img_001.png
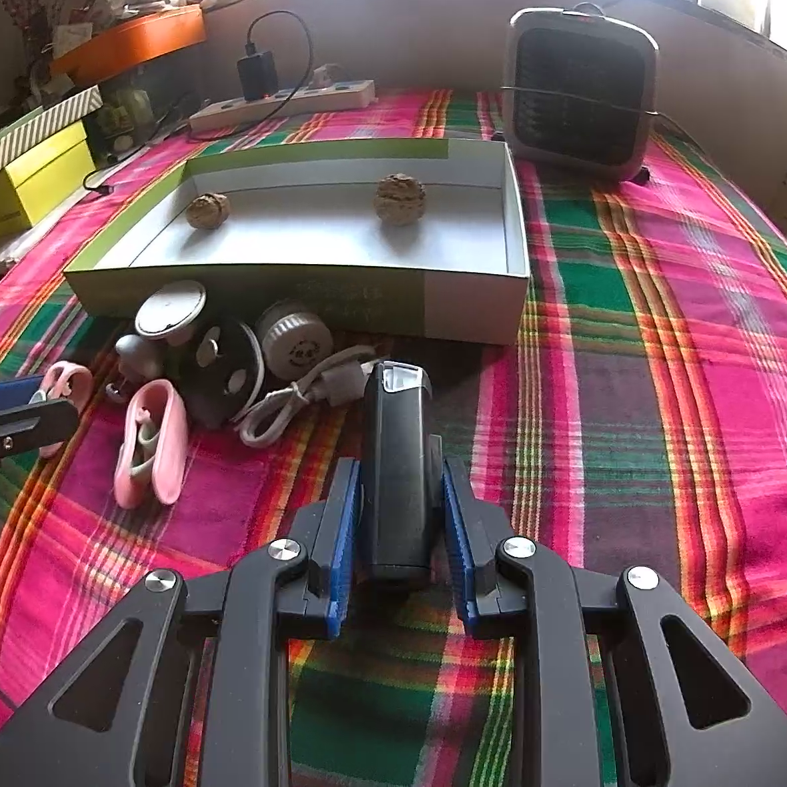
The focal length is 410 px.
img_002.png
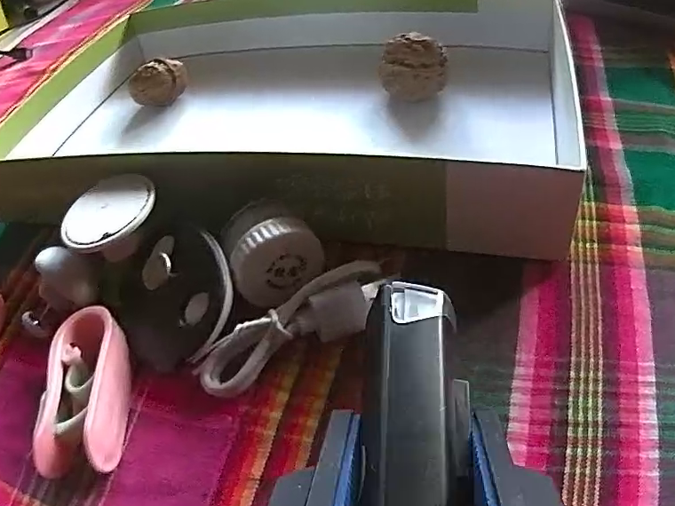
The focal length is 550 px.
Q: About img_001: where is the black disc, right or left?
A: left
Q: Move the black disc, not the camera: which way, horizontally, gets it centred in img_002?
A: right
